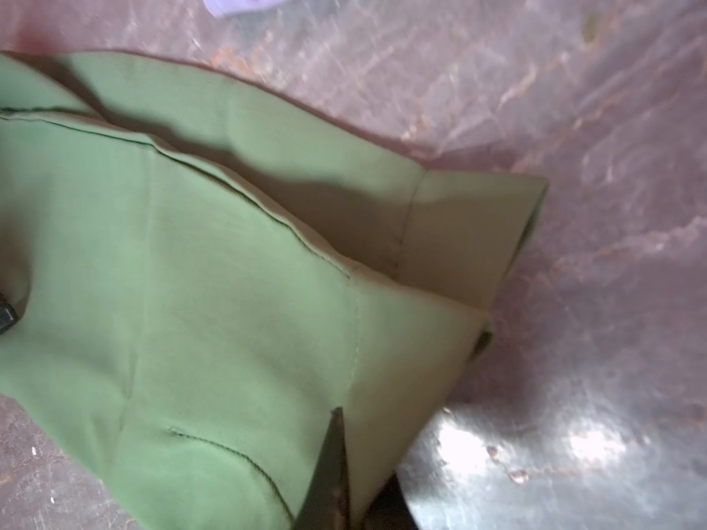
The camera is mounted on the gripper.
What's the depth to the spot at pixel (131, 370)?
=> around 151 mm
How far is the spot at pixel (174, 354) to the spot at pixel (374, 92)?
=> around 143 mm
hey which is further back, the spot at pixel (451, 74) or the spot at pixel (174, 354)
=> the spot at pixel (174, 354)
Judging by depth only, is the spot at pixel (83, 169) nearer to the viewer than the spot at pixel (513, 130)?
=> nope
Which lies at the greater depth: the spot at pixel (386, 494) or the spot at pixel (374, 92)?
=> the spot at pixel (374, 92)
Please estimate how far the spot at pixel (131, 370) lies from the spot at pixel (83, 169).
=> around 127 mm
